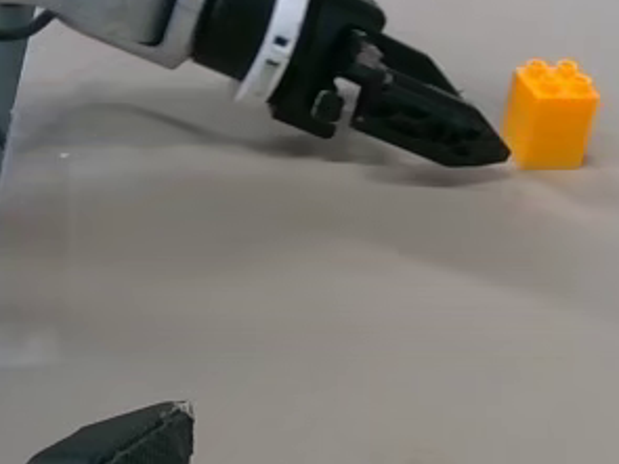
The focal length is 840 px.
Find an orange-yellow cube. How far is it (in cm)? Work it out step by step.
Location: (550, 106)
Edges: (536, 168), (563, 60)
Apparent span = √((563 - 536)² + (168 - 60)²) = 111 px
Actual span ≈ 4.9 cm
Depth = focal length · actual span / apparent span = 840 · 4.9 / 111 = 37.1 cm
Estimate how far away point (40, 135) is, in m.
0.355
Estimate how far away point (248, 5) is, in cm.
31.8
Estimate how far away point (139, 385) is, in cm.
25.1
